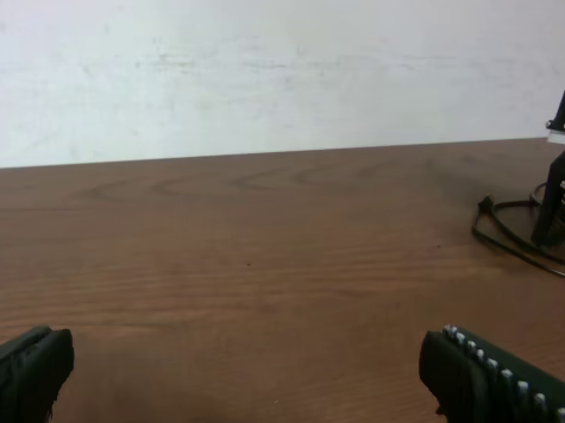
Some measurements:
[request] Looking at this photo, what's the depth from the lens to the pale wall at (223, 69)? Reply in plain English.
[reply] In camera coordinates, the pale wall at (223, 69) has a depth of 54.6 centimeters.
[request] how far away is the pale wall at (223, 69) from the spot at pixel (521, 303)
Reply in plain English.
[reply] The vector from the spot at pixel (521, 303) to the pale wall at (223, 69) has a length of 45.6 centimeters.
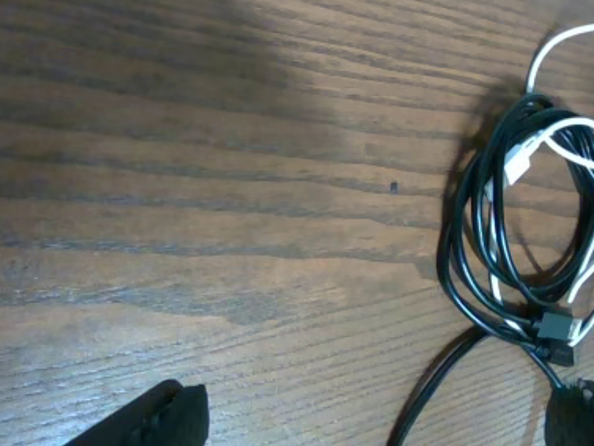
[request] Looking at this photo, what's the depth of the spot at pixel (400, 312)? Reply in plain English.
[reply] In camera coordinates, the spot at pixel (400, 312) has a depth of 20.3 centimeters.
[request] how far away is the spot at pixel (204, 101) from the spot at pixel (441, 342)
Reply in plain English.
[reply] The vector from the spot at pixel (441, 342) to the spot at pixel (204, 101) has a length of 13.5 centimeters.
